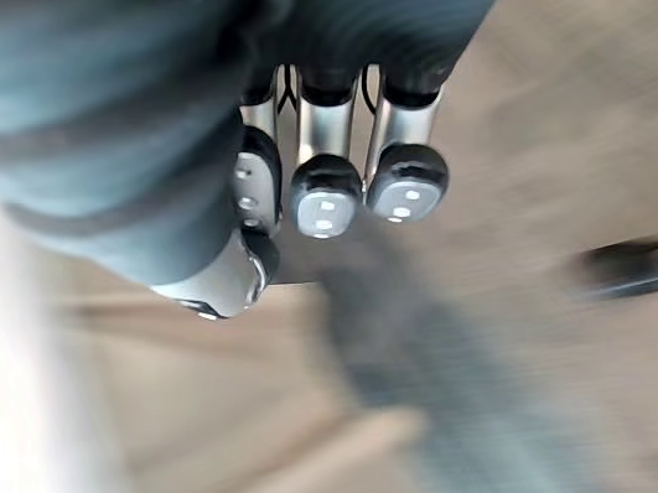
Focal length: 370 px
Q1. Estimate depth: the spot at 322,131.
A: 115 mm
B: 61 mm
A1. A

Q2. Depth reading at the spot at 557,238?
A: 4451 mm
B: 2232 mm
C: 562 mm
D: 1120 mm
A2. C

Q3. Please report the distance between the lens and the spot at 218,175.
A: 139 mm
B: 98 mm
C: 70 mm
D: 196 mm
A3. C

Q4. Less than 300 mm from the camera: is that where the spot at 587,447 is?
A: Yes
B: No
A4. B

